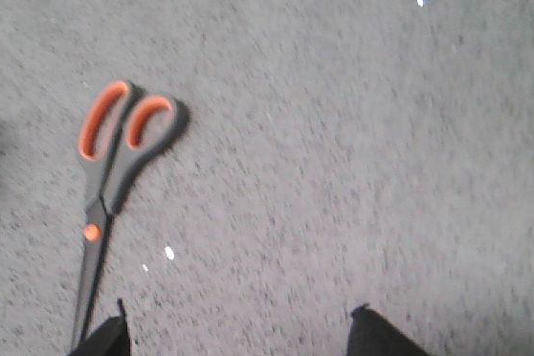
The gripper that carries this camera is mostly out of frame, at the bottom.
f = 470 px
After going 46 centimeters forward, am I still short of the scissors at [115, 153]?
no
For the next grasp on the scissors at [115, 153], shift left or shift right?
left
